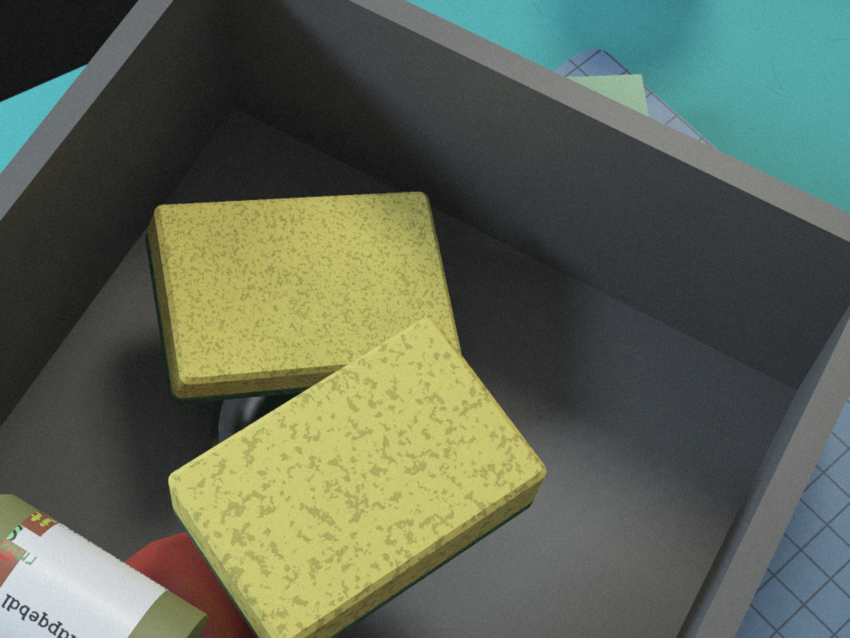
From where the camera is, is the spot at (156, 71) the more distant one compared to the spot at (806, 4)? no
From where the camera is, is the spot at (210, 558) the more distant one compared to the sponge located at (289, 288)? no
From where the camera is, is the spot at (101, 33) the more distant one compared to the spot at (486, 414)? yes
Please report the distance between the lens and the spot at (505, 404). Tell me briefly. It's 0.701 meters away.
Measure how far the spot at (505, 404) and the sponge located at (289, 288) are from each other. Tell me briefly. Straight line: 0.109 meters.
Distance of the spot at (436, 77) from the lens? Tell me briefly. The depth is 0.658 meters.
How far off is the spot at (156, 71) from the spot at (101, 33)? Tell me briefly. My estimate is 0.461 meters.
